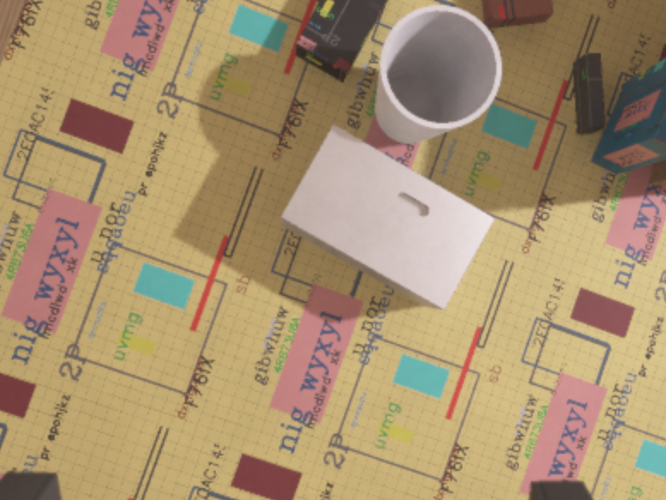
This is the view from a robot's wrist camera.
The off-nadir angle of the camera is 5 degrees.
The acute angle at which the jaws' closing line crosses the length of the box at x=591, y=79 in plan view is 86 degrees.
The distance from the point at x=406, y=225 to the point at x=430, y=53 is 0.113 m.
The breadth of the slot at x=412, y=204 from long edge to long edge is 0.007 m.
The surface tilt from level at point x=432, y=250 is 0 degrees.
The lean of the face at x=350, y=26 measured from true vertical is 90 degrees.
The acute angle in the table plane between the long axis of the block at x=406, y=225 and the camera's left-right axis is 29 degrees.
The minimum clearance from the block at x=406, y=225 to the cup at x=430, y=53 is 0.019 m.
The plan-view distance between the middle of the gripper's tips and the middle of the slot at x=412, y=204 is 0.114 m.
